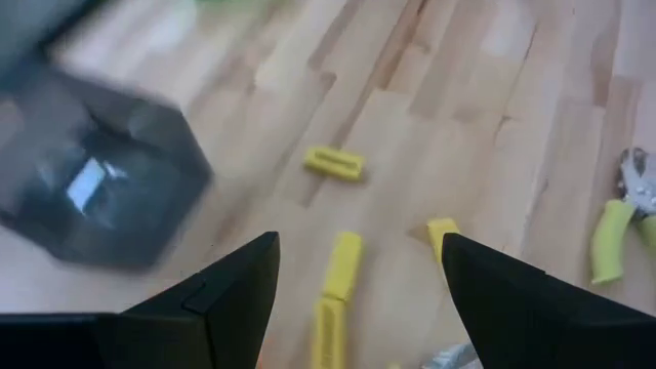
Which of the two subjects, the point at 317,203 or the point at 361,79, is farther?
the point at 361,79

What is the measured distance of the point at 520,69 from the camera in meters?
0.356

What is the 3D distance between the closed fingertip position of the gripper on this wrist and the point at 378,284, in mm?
167

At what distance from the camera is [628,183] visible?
27.6 cm

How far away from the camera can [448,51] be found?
1.227ft

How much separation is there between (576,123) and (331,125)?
0.785ft

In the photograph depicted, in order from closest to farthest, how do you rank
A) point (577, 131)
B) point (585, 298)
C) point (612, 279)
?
point (585, 298), point (612, 279), point (577, 131)

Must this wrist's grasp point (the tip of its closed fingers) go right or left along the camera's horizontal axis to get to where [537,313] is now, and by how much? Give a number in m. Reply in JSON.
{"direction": "right", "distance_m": 0.030}

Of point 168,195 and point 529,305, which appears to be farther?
point 168,195

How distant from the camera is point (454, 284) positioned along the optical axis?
0.320 ft

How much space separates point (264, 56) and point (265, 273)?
0.352 metres

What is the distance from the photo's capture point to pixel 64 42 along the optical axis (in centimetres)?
41.9

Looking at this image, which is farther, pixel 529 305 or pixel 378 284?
pixel 378 284

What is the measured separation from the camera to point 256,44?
399 millimetres

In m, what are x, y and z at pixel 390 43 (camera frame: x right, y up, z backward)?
(0.069, 0.169, -0.386)

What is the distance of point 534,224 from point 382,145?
0.149 metres

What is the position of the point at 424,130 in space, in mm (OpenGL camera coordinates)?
(93, 57, -328)

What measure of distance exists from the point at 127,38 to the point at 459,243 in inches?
19.03

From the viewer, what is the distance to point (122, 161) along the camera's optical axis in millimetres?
331

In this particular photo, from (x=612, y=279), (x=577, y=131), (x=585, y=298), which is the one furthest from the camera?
(x=577, y=131)

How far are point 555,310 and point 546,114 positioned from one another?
33.2 centimetres

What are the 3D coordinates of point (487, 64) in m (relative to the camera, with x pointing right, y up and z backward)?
(0.172, 0.137, -0.362)

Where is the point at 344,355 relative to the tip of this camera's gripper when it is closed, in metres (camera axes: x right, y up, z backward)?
(0.000, -0.103, -0.133)

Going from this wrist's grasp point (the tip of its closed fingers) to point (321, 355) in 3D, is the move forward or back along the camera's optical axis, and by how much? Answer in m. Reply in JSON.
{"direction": "forward", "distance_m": 0.124}

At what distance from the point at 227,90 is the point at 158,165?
0.111 meters

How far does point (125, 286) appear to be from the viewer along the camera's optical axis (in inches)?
10.90

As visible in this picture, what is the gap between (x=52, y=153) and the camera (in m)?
0.341
